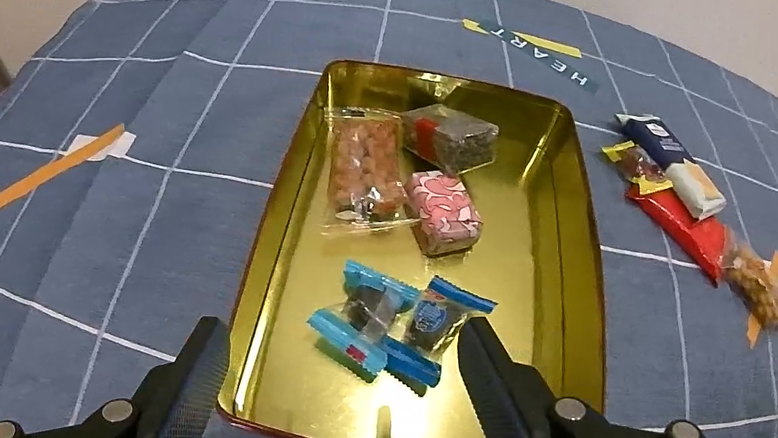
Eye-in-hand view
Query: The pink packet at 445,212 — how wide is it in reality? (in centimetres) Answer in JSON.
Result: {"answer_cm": 3.5}
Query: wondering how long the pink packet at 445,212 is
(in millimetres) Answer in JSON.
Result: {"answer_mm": 52}
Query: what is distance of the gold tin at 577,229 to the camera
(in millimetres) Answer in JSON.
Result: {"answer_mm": 233}
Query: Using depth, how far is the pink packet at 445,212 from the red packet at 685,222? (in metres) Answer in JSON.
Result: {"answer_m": 0.208}
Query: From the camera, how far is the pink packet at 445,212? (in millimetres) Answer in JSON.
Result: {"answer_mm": 244}
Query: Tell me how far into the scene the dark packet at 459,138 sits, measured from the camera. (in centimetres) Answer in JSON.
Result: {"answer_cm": 24.9}
